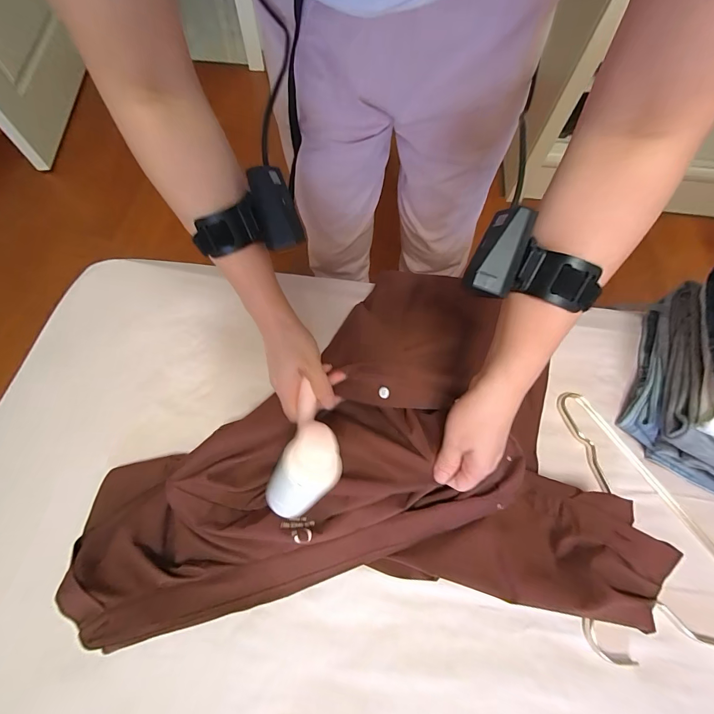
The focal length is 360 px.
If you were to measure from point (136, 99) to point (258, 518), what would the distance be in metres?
0.369

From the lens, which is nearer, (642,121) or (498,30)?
(642,121)

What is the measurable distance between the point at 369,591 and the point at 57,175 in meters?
1.681

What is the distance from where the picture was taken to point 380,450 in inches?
15.39

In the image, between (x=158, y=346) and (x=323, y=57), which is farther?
(x=158, y=346)

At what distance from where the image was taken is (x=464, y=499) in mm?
384

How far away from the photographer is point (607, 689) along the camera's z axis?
365 millimetres

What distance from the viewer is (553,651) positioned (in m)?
0.377

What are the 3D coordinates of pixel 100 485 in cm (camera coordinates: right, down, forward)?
(-28.3, 14.2, 38.8)

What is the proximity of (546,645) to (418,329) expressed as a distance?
371mm

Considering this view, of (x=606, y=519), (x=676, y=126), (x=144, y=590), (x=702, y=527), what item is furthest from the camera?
(x=702, y=527)

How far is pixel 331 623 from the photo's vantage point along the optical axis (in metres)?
0.374

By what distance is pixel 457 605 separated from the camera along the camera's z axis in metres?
0.390

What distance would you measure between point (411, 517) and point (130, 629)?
0.909 ft

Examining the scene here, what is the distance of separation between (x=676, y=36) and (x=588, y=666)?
20.40 inches

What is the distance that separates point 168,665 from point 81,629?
0.304 ft

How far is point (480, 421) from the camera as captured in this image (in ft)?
0.986

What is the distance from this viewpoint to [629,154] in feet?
0.797

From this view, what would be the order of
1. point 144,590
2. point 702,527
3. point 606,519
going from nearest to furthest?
1. point 144,590
2. point 606,519
3. point 702,527

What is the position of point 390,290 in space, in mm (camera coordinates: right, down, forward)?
(46, -95, 511)

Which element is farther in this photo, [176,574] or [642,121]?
[176,574]

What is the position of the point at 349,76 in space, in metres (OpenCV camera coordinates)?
(-0.010, -0.319, 0.401)

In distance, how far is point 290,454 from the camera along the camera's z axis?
11.20 inches
